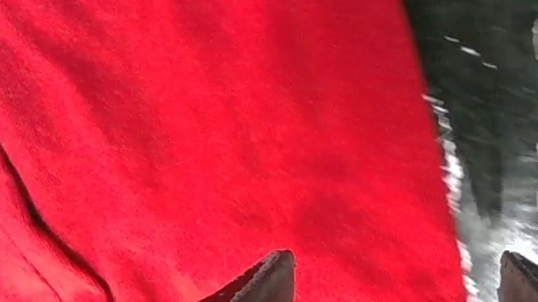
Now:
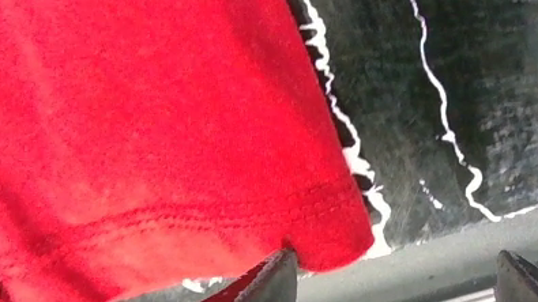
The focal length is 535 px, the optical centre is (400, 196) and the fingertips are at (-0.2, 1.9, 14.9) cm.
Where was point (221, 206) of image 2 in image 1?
out of view
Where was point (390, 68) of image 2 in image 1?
[509, 208]
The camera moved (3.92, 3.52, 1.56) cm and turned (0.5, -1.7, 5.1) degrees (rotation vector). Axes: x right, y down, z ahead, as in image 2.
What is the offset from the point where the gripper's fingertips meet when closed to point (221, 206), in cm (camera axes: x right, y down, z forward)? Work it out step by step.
Same point in image 1: out of view, so can't triangulate
Estimated depth ≈ 15.2 cm
Right of the camera = (x - centre x) · depth / focal length = (221 - 400) · 15.2 / 535 = -5.1 cm
Down from the camera = (y - centre y) · depth / focal length = (206 - 196) · 15.2 / 535 = 0.3 cm
From the fingertips = (right, down, depth) - fingertips = (-5.1, 0.3, 15.2) - (-0.2, 1.9, 14.9) = (-4.9, -1.6, 0.3) cm
If I closed now, would that point be between the fingertips? maybe
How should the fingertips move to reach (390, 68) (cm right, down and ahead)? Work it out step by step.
Same point in image 1: (509, 208)
Lens distortion: small
Without the rotation = (509, 208) rotated by (-0.5, 1.7, -5.1) degrees = (526, 202)
Shift in x = 526 - 390 = 136 px
Pixels from centre = 526 - 400 = 126 px
Depth = (focal length · move right - pixels from centre · move ahead) / shift = (535 · 3.92 - 126 · 1.56) / 136 = (2097.2 - 196.56) / 136 = 1900.64 / 136 = 14.0 cm
Right of the camera = (x - centre x) · depth / focal length = (390 - 400) · 14.0 / 535 = -0.3 cm
Down from the camera = (y - centre y) · depth / focal length = (68 - 196) · 14.0 / 535 = -3.3 cm
From the fingertips = (right, down, depth) - fingertips = (-0.3, -3.3, 14.0) - (-0.2, 1.9, 14.9) = (-0.1, -5.2, -0.9) cm
If I closed now, would that point be between the fingertips? no
